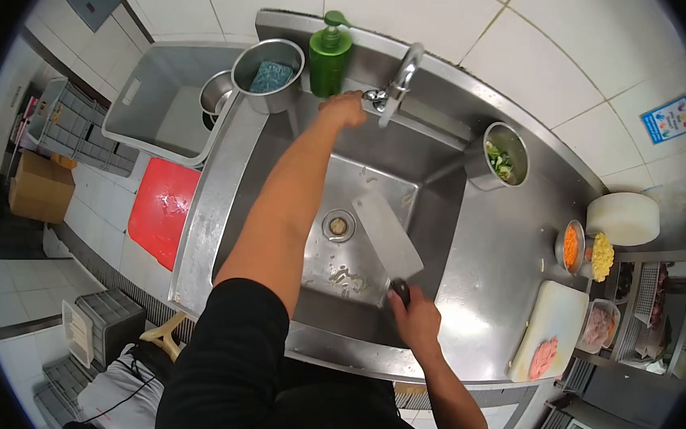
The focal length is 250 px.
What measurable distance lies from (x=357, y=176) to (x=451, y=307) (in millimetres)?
580

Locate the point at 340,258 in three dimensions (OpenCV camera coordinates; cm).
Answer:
(-0.9, 15.8, 88.2)

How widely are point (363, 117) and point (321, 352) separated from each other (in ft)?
1.674

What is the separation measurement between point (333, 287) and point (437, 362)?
547 mm

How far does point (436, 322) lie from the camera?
15.78 inches

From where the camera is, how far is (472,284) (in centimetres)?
53.0

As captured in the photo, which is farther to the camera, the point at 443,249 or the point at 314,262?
the point at 314,262

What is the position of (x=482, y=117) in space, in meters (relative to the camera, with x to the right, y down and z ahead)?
(0.349, -0.244, 0.511)

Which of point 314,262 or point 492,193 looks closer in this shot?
point 492,193

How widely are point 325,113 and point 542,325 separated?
0.834 metres

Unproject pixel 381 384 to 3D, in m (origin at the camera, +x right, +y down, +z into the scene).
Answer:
(0.098, 0.435, 0.514)

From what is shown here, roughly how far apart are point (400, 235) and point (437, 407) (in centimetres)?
35.2

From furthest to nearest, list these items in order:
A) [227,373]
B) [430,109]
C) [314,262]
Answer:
[314,262], [430,109], [227,373]

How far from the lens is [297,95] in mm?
549

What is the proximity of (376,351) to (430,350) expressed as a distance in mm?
183

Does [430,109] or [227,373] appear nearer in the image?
[227,373]

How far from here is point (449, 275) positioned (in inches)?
20.75

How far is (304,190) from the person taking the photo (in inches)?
11.70

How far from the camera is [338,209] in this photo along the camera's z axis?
899mm

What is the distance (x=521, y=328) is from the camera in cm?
53.0

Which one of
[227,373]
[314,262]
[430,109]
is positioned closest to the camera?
[227,373]

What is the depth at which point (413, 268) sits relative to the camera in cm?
47.4

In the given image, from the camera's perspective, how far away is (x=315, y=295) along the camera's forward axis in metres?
0.834
